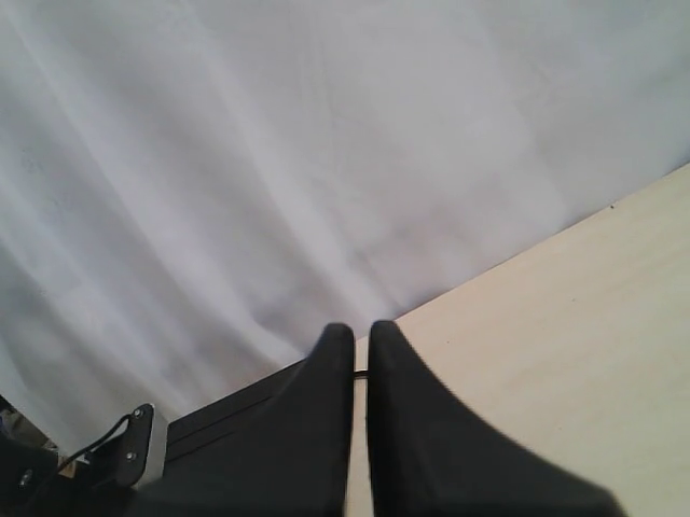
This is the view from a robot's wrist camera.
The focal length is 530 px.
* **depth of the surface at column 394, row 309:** 766 millimetres
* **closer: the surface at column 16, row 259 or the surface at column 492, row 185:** the surface at column 492, row 185
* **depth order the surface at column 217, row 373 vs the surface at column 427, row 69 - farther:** the surface at column 217, row 373
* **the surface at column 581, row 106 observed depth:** 638 millimetres
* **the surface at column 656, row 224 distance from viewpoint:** 587 millimetres
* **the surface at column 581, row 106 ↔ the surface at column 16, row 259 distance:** 797 millimetres
